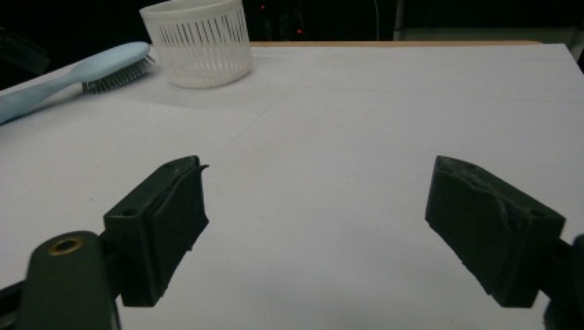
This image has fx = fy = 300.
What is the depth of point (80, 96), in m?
0.420
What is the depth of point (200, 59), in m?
0.357
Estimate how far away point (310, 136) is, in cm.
26.1
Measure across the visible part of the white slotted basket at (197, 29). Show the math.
Real size ≈ 11.5 cm
Edge pixels: (156, 50), (247, 33)
Size in the image = √((247 - 156)² + (50 - 33)²) = 93 px
